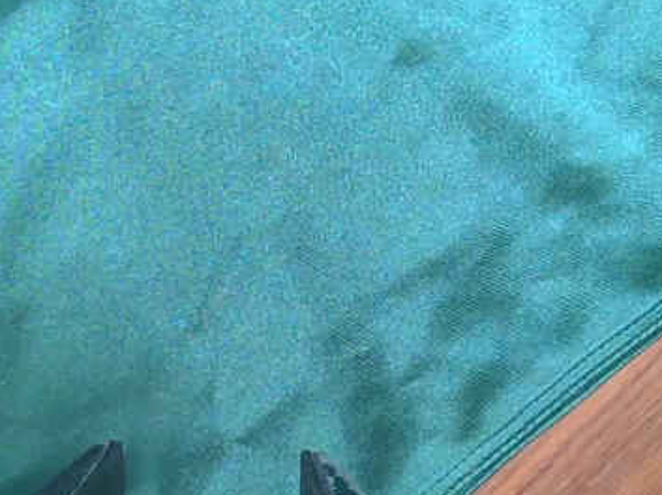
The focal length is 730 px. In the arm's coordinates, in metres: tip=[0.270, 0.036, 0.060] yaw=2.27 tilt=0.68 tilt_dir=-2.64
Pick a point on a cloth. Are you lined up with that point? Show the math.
Cloth: at (220, 180)
Going straight down, the gripper lands at: (186, 404)
Offset right in the picture ≈ 0.008 m
Offset up in the picture ≈ 0.058 m
Picture right, in the arm's axes = (cos(yaw), sin(yaw)) = (cos(2.27), sin(2.27)) = (-0.644, 0.765)
Picture up, in the arm's axes = (-sin(yaw), cos(yaw)) = (-0.765, -0.644)
Move = offset right × picture right + offset up × picture up = 0.008 × (-0.644, 0.765) + 0.058 × (-0.765, -0.644) = (-0.050, -0.031) m
New position = tip + move = (0.270, 0.036) + (-0.050, -0.031) = (0.220, 0.005) m
Length of the move = √((-0.050)² + (-0.031)²) = 0.059 m
Lined up (within 0.02 m)? 0.059 ≥ 0.02, so no
